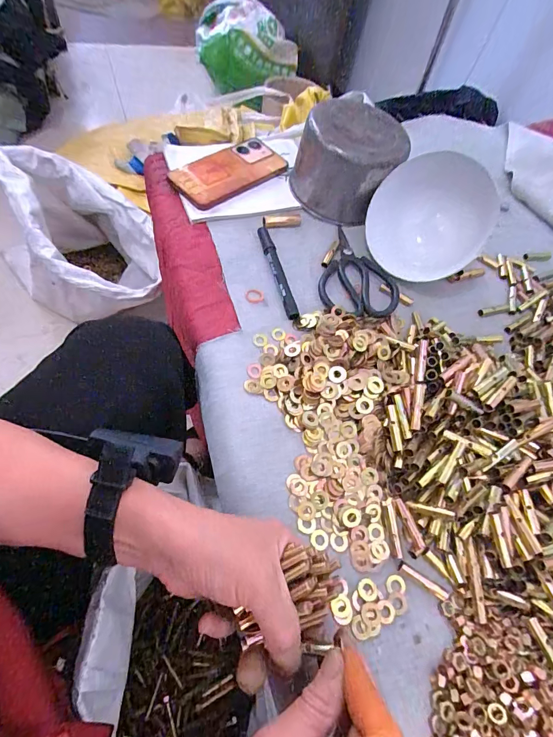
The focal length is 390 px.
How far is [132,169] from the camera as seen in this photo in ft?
2.702

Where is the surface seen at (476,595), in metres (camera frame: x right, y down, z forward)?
(0.162, 0.184, 0.313)

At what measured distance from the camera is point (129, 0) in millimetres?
1046

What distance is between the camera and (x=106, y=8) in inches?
42.40

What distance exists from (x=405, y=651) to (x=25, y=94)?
1.266 meters

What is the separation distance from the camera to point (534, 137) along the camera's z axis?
63.5cm

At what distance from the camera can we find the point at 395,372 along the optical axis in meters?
0.391

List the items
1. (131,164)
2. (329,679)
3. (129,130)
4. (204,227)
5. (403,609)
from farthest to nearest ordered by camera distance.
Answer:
(129,130) > (131,164) > (204,227) > (403,609) > (329,679)

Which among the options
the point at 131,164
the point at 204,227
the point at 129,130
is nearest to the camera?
the point at 204,227

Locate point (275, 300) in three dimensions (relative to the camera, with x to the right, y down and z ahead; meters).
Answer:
(-0.001, -0.077, 0.443)

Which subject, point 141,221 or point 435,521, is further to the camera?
point 141,221

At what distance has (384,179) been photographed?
463 mm

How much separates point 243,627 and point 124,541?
0.324 feet

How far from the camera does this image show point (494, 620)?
1.019 feet

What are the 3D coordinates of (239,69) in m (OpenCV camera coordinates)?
(-0.102, -0.832, 1.078)

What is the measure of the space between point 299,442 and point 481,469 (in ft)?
0.561

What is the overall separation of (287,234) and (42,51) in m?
0.862

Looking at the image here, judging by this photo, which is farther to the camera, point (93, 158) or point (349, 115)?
point (93, 158)

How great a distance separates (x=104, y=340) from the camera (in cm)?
36.3

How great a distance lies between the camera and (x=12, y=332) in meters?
0.823

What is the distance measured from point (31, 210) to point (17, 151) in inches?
3.69

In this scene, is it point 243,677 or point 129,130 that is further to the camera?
point 129,130

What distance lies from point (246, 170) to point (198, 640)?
63.0 cm
